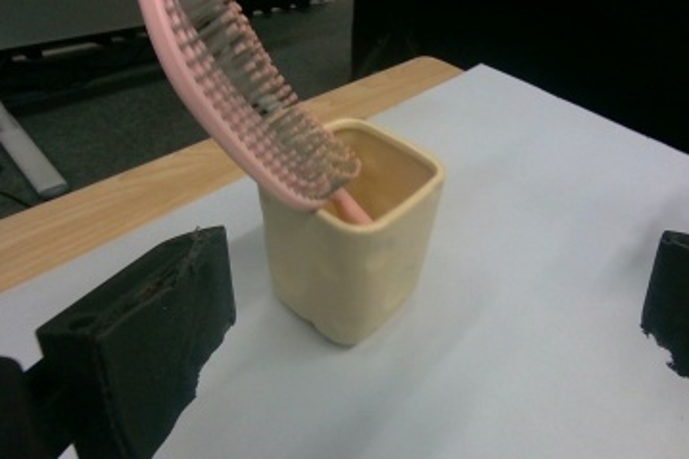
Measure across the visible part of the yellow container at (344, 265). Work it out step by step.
Physical size ≈ 12.7 cm
Edge pixels: (288, 303), (413, 146)
Size in the image = √((413 - 288)² + (303 - 146)²) = 201 px
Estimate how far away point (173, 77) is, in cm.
12.6
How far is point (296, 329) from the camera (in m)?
0.273
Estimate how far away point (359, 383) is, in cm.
25.3
